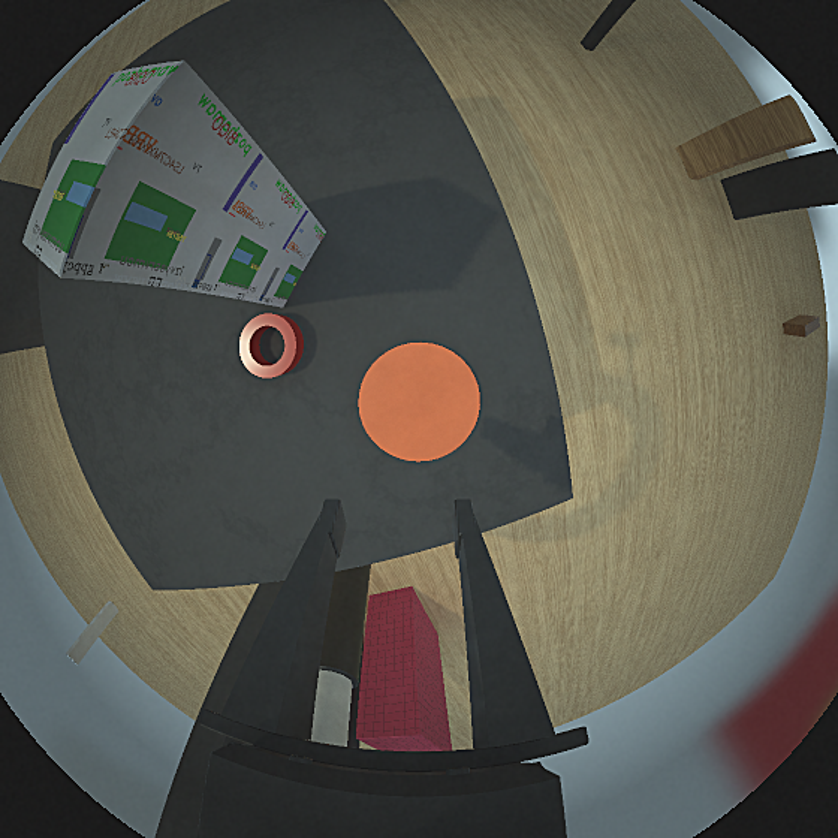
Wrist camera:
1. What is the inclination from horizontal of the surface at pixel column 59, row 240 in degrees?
~0°
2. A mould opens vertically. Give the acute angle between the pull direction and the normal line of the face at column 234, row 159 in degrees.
~90°
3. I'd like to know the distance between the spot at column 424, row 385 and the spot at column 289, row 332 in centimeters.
~11.4 cm
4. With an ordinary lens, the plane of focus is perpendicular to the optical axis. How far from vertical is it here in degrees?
~75°
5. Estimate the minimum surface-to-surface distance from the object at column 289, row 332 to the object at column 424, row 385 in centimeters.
~5.6 cm
